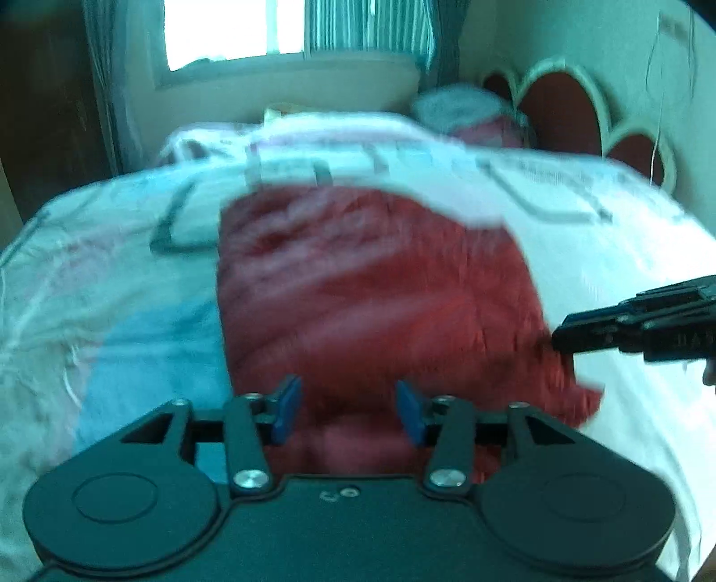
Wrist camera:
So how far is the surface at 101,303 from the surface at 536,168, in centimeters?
86.8
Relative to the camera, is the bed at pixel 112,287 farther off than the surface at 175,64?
No.
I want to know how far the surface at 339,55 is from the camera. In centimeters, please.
152.1
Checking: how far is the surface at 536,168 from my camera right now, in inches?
26.2
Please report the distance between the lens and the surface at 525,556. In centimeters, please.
3.8
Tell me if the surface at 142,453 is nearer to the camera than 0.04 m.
No.
